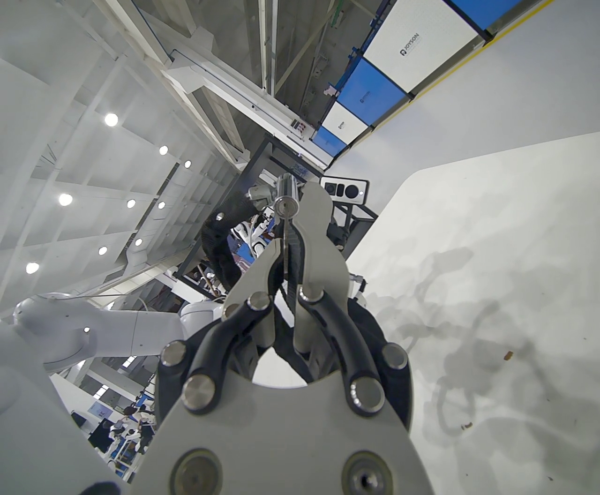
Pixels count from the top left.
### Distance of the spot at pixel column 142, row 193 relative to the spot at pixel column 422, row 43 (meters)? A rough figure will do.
Around 6.1 metres.

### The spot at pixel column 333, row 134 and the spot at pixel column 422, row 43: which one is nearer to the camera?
The spot at pixel column 422, row 43.

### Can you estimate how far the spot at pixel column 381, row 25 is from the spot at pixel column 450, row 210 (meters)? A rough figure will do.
Around 4.1 metres.

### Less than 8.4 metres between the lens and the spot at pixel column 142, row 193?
Yep.

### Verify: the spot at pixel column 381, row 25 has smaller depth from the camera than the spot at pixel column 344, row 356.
Nope.

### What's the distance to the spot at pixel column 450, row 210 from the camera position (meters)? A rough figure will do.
Around 0.4 metres.

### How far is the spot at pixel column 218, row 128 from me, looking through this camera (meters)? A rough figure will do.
Around 6.1 metres.

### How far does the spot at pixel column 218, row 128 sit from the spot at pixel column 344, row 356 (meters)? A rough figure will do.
Around 7.1 metres.

